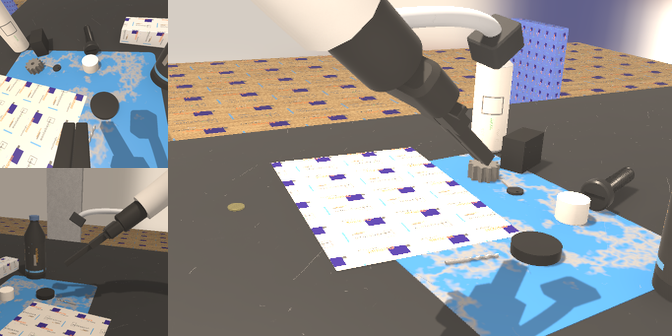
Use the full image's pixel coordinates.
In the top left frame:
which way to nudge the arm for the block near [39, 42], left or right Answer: Left
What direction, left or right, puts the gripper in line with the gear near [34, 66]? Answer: Left
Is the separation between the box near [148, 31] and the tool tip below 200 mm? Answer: No
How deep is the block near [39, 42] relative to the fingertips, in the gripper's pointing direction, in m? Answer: 0.227 m
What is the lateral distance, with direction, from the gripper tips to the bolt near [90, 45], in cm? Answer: Right: 2.3 cm
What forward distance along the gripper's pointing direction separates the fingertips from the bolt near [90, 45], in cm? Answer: 19.8 cm
